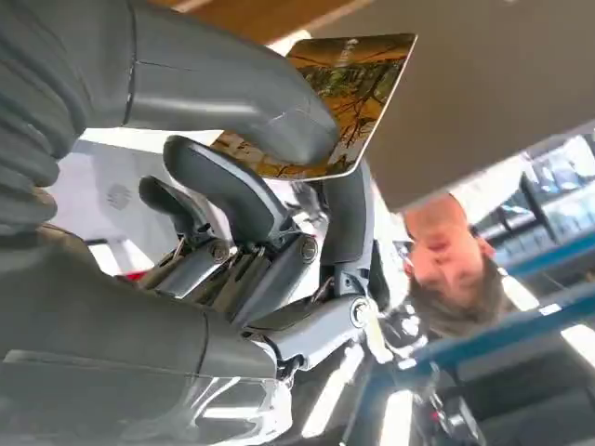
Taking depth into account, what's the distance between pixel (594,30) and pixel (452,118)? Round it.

About 4 in.

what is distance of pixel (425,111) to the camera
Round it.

Roughly 12 in.

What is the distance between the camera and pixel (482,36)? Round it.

It's roughly 12 in from the lens.

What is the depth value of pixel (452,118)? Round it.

Maybe 11 in.

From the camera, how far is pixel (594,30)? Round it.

Roughly 10 in.

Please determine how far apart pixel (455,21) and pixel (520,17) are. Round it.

Just about 2 in.

